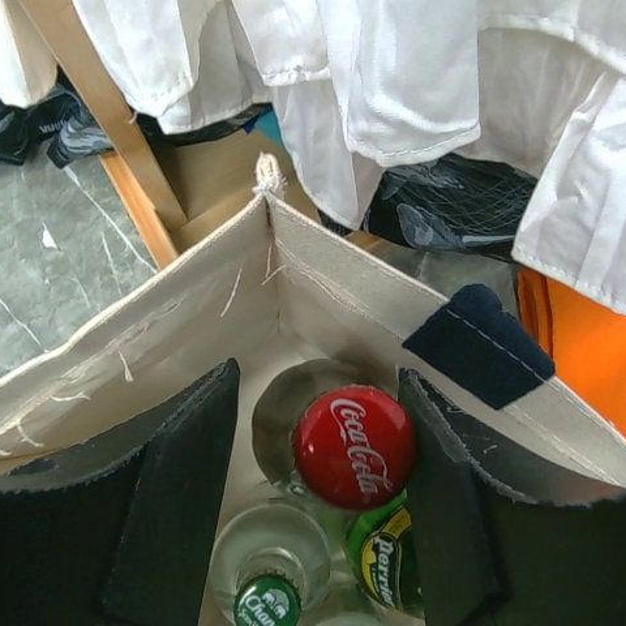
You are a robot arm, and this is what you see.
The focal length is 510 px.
Scanning upward from the bottom edge of the image, which of the cola bottle at (331, 436) or the green bottle at (378, 537) do you hit first? Answer: the green bottle
Moving straight at a fixed speed, which of the green bottle at (378, 537) or the cola bottle at (331, 436) would take the camera more seconds to touch? Answer: the green bottle
